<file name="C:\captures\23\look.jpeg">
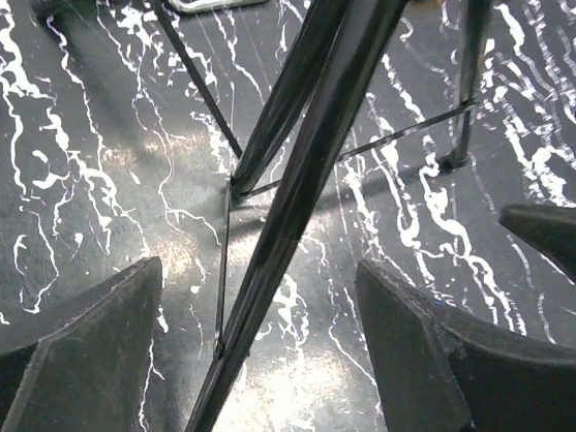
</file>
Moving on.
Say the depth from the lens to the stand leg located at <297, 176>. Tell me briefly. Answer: Estimated at 120 mm.
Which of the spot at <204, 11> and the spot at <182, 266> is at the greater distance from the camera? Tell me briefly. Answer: the spot at <204, 11>
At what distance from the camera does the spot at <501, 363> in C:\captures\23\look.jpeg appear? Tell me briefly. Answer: Approximately 63 mm.
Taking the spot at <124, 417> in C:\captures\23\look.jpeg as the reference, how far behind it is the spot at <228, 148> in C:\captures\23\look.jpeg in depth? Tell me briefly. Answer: 221 mm behind.
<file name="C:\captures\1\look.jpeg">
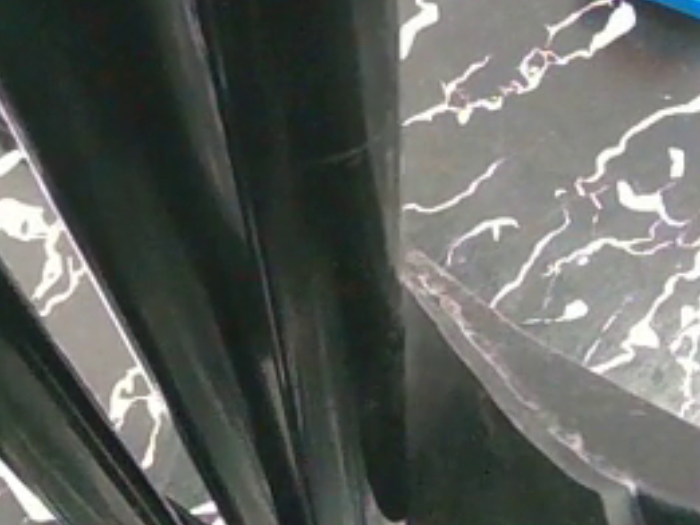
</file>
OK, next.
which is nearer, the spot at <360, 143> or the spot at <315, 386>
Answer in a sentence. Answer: That would be the spot at <360, 143>.
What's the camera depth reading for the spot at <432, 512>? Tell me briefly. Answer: Approximately 122 mm.
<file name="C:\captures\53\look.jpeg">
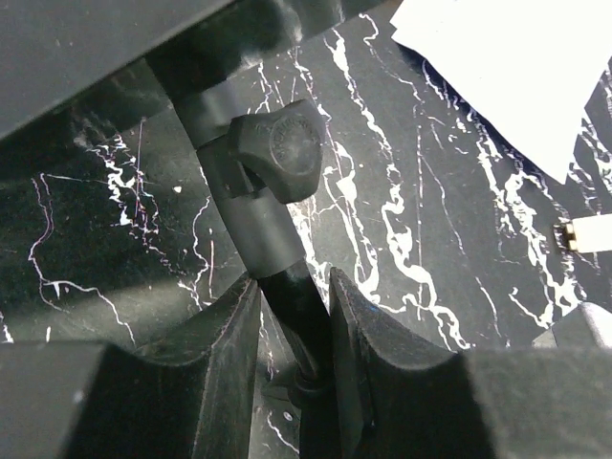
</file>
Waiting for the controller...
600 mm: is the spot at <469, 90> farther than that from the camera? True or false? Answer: False
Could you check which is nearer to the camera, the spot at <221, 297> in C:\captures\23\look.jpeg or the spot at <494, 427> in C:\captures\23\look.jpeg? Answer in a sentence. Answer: The spot at <494, 427> in C:\captures\23\look.jpeg is closer to the camera.
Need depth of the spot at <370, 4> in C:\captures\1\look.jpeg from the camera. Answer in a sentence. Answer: Its depth is about 73 mm.
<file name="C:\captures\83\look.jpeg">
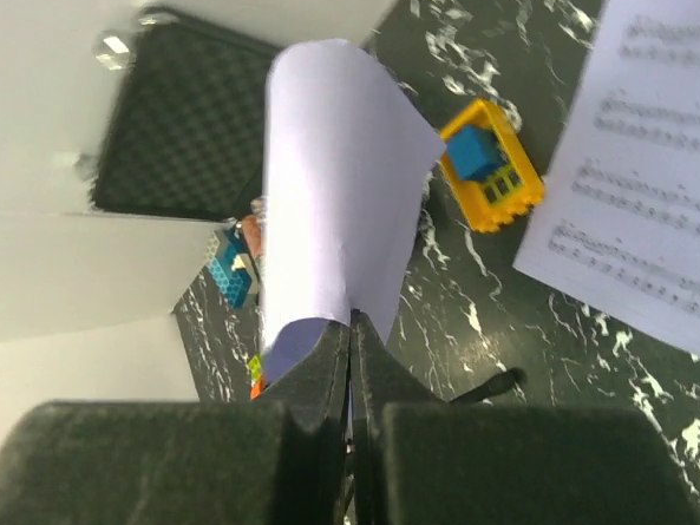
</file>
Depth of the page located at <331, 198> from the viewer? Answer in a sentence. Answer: I'd estimate 153 mm.
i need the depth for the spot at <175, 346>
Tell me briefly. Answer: Somewhere near 1072 mm.
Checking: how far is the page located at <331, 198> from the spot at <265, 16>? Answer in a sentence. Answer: My estimate is 406 mm.
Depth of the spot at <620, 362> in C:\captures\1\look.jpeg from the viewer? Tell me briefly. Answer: Maybe 340 mm.
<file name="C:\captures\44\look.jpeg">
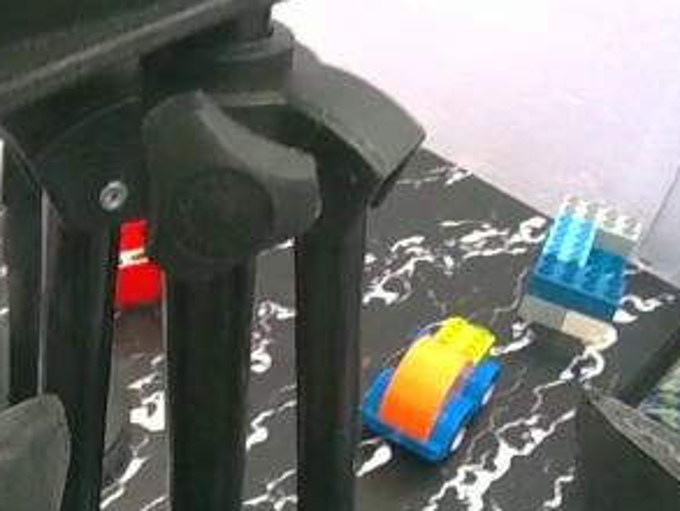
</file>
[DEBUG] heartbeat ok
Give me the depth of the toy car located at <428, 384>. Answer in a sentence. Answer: I'd say 511 mm.
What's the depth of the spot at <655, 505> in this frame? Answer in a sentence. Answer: The depth is 113 mm.
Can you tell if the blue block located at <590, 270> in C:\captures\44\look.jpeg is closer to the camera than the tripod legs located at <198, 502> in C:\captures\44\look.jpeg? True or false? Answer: False
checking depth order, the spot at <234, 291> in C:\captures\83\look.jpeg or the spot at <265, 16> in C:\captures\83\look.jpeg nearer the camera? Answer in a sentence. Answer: The spot at <265, 16> in C:\captures\83\look.jpeg is in front.
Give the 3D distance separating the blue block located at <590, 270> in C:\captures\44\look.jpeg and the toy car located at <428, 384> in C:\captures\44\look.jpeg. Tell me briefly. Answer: Estimated: 210 mm.
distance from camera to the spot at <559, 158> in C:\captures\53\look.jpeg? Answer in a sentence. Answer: The camera is 356 mm from the spot at <559, 158> in C:\captures\53\look.jpeg.
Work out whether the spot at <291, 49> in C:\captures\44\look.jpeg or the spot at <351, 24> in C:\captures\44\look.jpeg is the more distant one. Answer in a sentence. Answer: That would be the spot at <351, 24> in C:\captures\44\look.jpeg.
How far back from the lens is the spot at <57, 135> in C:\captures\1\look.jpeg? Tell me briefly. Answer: Approximately 80 mm.
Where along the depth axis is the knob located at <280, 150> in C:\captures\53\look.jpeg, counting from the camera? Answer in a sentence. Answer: Its depth is about 97 mm.
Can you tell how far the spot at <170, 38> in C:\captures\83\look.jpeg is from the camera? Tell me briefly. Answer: Roughly 445 mm from the viewpoint.
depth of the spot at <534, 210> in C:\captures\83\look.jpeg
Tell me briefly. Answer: 405 mm.
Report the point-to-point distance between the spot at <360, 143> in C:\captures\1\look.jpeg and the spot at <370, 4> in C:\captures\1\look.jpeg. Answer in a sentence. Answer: I get 14 mm.
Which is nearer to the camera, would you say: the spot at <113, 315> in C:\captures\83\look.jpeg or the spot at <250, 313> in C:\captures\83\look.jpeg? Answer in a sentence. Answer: That's the spot at <250, 313> in C:\captures\83\look.jpeg.
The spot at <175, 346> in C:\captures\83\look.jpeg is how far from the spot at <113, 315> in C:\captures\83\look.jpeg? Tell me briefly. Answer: Roughly 155 mm in a straight line.
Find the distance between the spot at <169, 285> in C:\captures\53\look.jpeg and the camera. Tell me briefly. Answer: 228 mm or so.
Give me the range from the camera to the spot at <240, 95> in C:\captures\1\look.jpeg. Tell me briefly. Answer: Approximately 79 mm.
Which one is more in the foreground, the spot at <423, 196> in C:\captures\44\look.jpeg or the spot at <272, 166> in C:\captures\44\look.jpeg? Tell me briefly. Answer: The spot at <272, 166> in C:\captures\44\look.jpeg.
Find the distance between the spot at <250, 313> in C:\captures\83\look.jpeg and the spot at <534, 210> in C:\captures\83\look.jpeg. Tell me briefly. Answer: approx 528 mm
